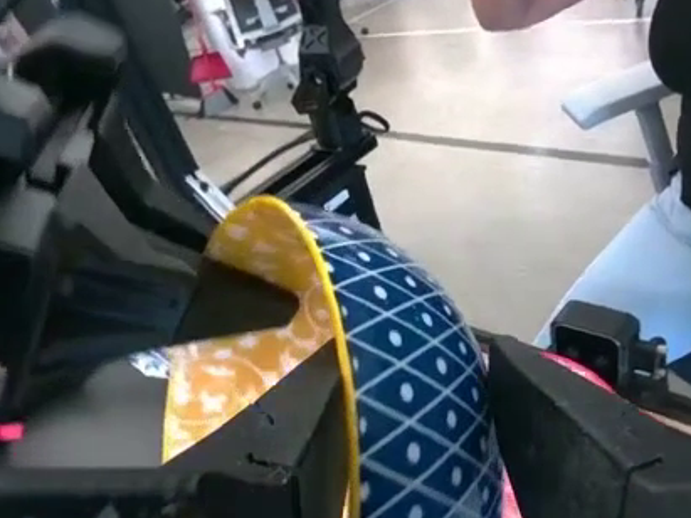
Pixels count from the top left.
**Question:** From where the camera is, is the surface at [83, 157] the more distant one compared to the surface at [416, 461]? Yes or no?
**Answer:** Yes.

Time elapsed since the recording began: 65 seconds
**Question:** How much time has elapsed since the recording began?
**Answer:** A total of 65 seconds has elapsed since the recording began.

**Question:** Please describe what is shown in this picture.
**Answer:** A black gripper holds a tilted bowl with a dotted blue exterior and a yellow patterned interior, with robotic equipment and part of a seated person visible beyond it.

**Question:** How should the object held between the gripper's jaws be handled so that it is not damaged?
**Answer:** It should be held with a gentle but secure grip and set down slowly on a stable surface.

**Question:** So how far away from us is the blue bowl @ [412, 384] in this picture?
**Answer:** Around 9.0 cm.

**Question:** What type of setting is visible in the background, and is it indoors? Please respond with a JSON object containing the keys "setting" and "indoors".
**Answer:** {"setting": "workspace with a pale floor", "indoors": true}

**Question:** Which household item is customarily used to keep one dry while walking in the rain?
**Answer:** An umbrella

